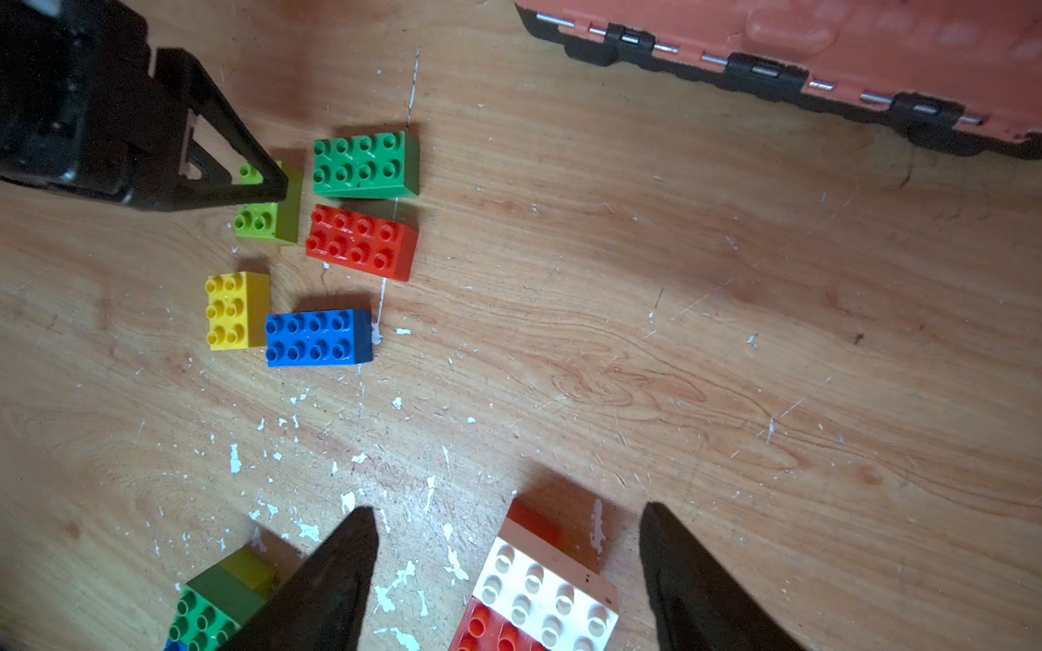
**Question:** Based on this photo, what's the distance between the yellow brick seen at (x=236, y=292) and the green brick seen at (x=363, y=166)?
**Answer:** Best guess: 12.4cm.

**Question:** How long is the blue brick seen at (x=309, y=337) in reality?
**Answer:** It's about 7.0cm long.

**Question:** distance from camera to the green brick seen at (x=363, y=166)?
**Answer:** It's 22.3cm away.

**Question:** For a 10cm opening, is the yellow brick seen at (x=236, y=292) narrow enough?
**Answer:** yes

